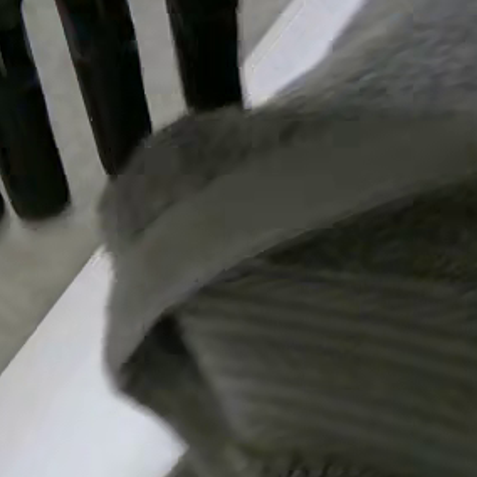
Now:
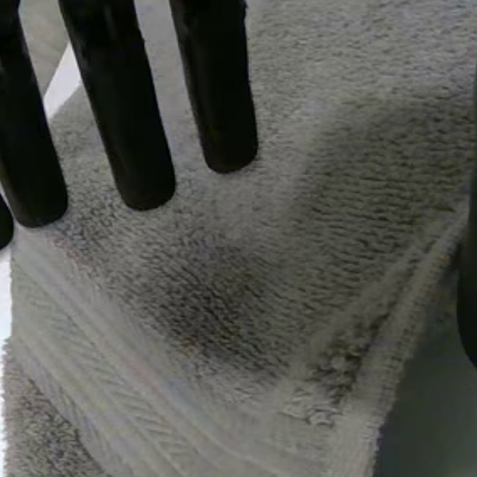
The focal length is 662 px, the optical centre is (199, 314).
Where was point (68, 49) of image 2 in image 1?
[40, 327]
